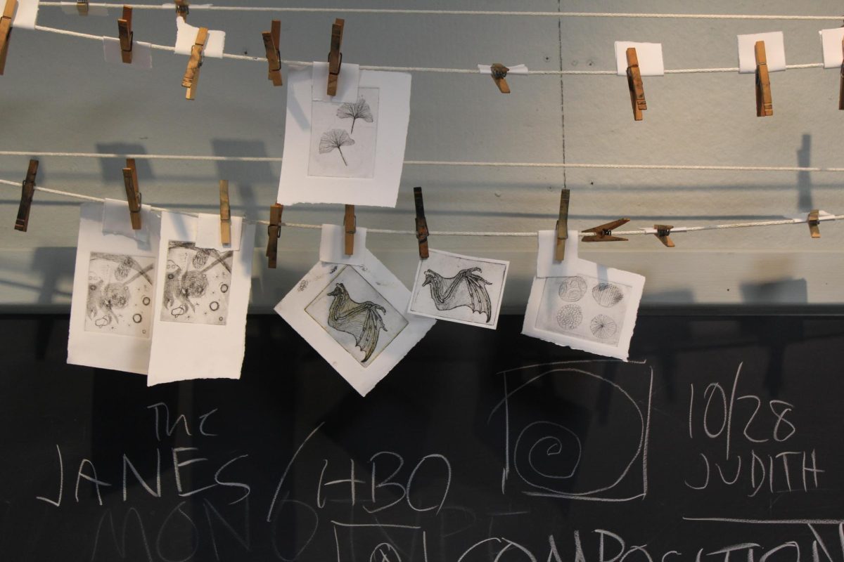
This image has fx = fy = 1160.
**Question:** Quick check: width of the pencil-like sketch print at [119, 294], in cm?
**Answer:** The pencil-like sketch print at [119, 294]: about 6.3 cm.

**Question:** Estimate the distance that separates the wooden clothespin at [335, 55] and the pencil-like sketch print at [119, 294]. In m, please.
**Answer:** It comes to 0.327 m.

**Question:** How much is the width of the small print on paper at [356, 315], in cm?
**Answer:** Roughly 8.8 cm.

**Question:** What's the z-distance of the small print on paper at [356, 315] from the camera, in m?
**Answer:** Its depth is about 1.189 m.

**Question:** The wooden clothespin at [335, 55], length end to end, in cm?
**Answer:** Estimated 7.0 cm.

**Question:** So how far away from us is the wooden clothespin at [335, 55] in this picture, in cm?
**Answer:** Roughly 105.6 cm from the viewpoint.

